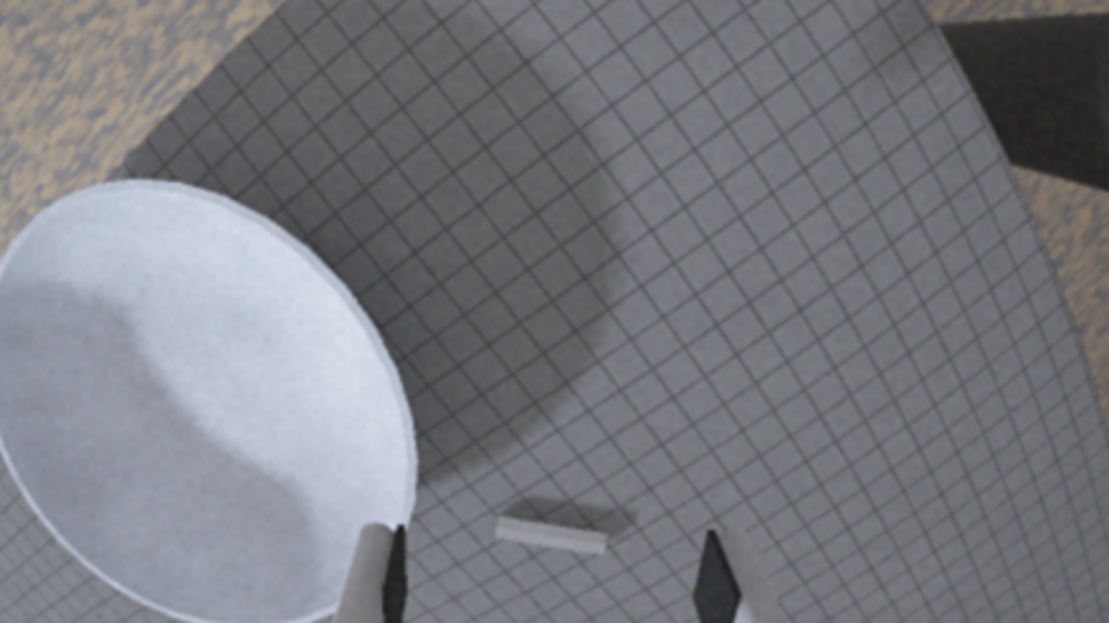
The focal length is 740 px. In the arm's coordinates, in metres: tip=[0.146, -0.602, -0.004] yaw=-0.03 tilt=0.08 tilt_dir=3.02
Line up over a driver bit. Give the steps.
Driver bit: at (550, 535)
Spot straight below the gripper: (559, 406)
Offset right in the image ≈ 0.001 m
Offset up in the image ≈ -0.050 m
Image right, in the arm's axes = (cos(yaw), sin(yaw)) = (cos(-0.03), sin(-0.03)) = (1.000, -0.030)
Image up, in the arm's axes = (-sin(yaw), cos(yaw)) = (0.030, 1.000)
Move = offset right * image right + offset up * image up = 0.001 * (1.000, -0.030) + (-0.050) * (0.030, 1.000) = (-0.001, -0.050) m
Target = tip + move = (0.146, -0.602) + (-0.001, -0.050) = (0.145, -0.652) m
Length of the move = sqrt((-0.001)^2 + (-0.050)^2) = 0.050 m
Lined up to begin with (within 0.02 m)? 0.050 >= 0.02, so no
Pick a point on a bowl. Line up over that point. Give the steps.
Bowl: at (193, 403)
Spot straight below the gripper: (559, 406)
Offset right in the image ≈ -0.137 m
Offset up in the image ≈ -0.010 m
Image right, in the arm's axes = (cos(yaw), sin(yaw)) = (cos(-0.03), sin(-0.03)) = (1.000, -0.030)
Image up, in the arm's axes = (-sin(yaw), cos(yaw)) = (0.030, 1.000)
Move = offset right * image right + offset up * image up = -0.137 * (1.000, -0.030) + (-0.010) * (0.030, 1.000) = (-0.137, -0.006) m
Target = tip + move = (0.146, -0.602) + (-0.137, -0.006) = (0.009, -0.608) m
Length of the move = sqrt((-0.137)^2 + (-0.006)^2) = 0.137 m
Lined up to begin with (within 0.02 m)? 0.137 >= 0.02, so no
